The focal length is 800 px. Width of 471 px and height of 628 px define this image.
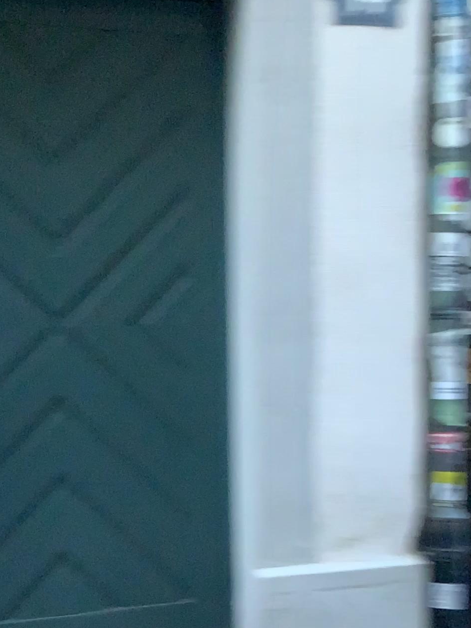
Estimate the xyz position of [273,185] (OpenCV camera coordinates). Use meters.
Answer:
(0.11, -0.38, 2.38)

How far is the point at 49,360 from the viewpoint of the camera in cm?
234

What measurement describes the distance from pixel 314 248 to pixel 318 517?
792 mm

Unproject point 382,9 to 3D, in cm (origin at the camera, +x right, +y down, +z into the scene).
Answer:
(41, -86, 230)

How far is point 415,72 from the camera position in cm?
242

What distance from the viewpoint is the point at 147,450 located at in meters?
2.41

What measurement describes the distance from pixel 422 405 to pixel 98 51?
1.43 m

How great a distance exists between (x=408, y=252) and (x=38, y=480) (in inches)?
51.5

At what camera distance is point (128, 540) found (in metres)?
2.41

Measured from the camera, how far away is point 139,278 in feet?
7.87

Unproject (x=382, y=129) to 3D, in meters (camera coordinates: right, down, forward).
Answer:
(0.43, -0.54, 2.38)

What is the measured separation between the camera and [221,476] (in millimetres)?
2427

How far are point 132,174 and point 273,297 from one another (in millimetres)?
564

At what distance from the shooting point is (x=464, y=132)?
2.35m

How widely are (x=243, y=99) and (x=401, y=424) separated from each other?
1.09 metres

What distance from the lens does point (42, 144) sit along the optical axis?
232 centimetres

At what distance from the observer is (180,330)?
2.43 m

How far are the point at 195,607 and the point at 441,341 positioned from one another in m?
1.11
